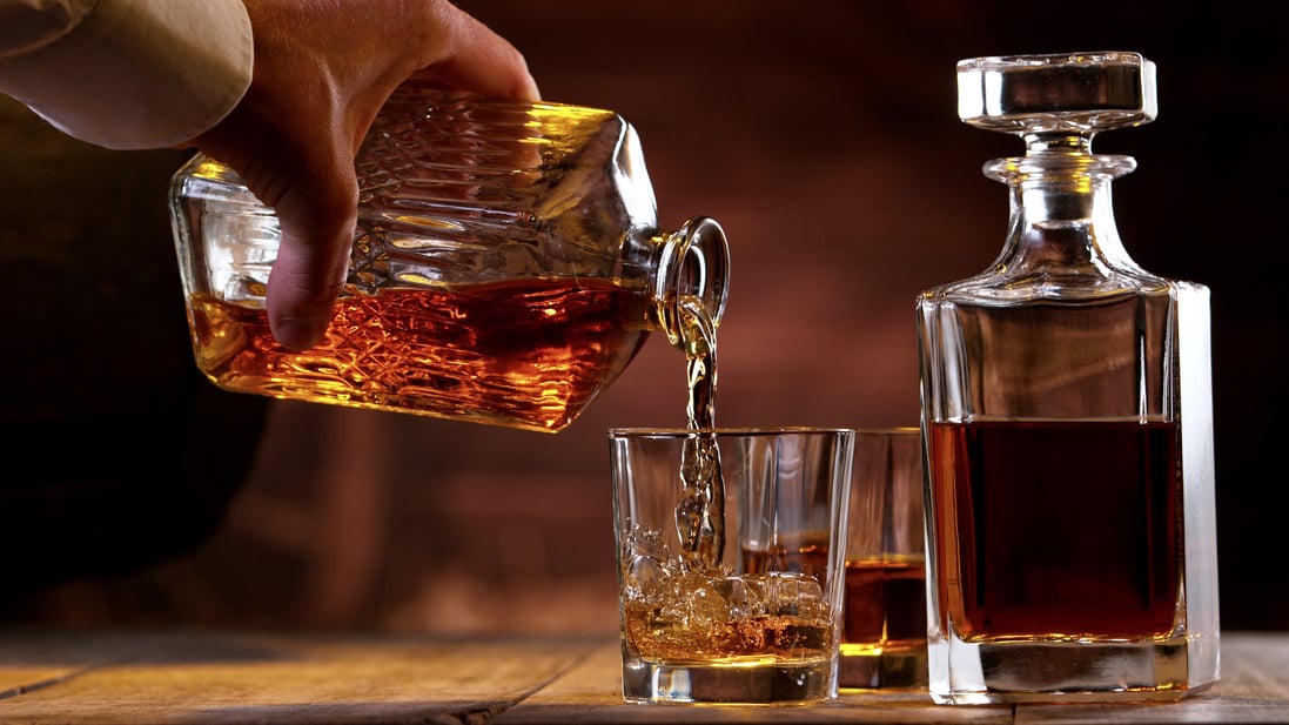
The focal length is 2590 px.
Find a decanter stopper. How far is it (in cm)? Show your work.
Position in the image: (1058, 95)
Endpoints: (958, 99), (1154, 94)
Span in the image = √((1154 − 958)² + (99 − 94)²) = 196 px
Real span ≈ 6.9 cm
Depth = focal length × real span / span in the image = 2590 × 6.9 / 196 = 91.2 cm
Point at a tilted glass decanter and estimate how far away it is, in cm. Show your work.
Position in the image: (1066, 422)
Endpoints: (1054, 59), (1072, 702)
Span in the image = √((1072 − 1054)² + (702 − 59)²) = 643 px
Real span ≈ 22.3 cm
Depth = focal length × real span / span in the image = 2590 × 22.3 / 643 = 89.8 cm
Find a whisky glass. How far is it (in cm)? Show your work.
Position in the image: (743, 576)
Endpoints: (720, 702), (743, 431)
Span in the image = √((743 − 720)² + (702 − 431)²) = 272 px
Real span ≈ 9.3 cm
Depth = focal length × real span / span in the image = 2590 × 9.3 / 272 = 88.6 cm
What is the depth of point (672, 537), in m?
0.891
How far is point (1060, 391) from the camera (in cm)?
89.4
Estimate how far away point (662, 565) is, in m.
0.891
